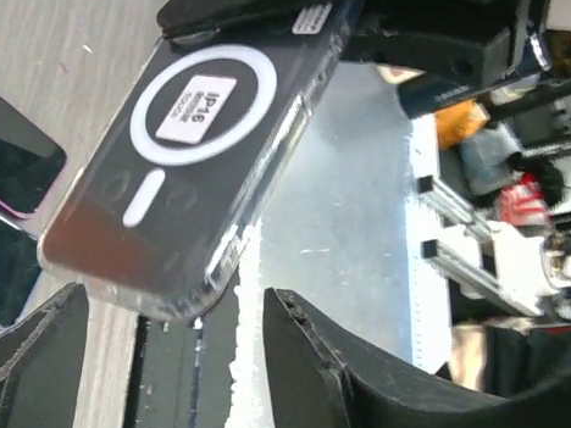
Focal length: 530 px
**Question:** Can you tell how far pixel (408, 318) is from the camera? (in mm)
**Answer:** About 790 mm.

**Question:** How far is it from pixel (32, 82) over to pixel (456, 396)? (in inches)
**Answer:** About 16.1 in.

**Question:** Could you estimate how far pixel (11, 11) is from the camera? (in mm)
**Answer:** About 391 mm.

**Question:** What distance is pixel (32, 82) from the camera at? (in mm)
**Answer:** About 392 mm.

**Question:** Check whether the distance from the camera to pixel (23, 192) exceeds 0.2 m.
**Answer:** Yep.

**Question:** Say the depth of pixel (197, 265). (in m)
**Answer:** About 0.150 m.

